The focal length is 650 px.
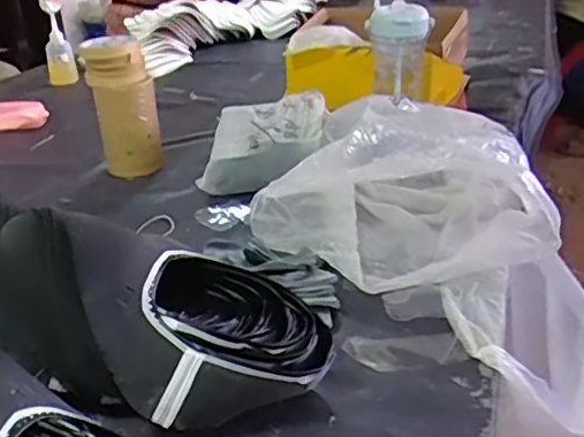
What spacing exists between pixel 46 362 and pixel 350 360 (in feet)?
0.855

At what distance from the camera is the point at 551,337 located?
0.842 metres

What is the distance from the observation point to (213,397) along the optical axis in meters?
0.491

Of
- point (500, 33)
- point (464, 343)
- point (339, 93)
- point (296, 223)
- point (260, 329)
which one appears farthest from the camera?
point (500, 33)

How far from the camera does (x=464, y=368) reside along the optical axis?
1.904 feet

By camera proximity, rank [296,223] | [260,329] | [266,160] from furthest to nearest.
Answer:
[266,160] > [296,223] > [260,329]

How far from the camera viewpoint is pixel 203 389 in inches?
19.10

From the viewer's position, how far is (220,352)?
0.487 meters

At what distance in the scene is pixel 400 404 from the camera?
0.538 meters

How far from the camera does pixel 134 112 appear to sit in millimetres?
949

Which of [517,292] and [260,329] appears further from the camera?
[517,292]

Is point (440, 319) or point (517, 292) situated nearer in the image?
point (440, 319)

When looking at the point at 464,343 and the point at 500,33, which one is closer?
the point at 464,343

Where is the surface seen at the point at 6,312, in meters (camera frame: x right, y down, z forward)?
(-0.223, 0.073, 0.494)

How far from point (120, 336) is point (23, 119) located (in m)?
0.850

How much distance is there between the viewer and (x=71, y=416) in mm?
419

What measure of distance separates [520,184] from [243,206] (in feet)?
1.100

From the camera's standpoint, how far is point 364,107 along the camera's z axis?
882mm

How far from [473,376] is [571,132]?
2.281m

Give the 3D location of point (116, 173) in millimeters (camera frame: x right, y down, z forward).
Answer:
(-274, -71, 1002)

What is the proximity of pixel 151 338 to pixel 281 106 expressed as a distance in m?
0.605

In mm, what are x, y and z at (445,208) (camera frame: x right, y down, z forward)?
(184, -12, 794)

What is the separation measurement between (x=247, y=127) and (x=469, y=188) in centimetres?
34.6
